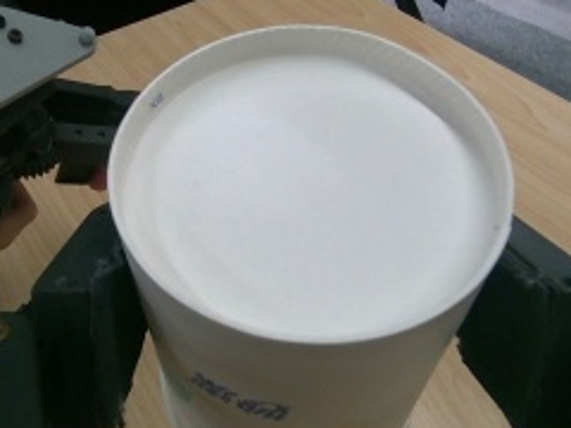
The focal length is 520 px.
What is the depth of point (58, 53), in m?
0.178
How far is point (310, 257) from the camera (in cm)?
6.8
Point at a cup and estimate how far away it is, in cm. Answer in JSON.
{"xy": [310, 172], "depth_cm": 7.5}
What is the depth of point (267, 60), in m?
0.088
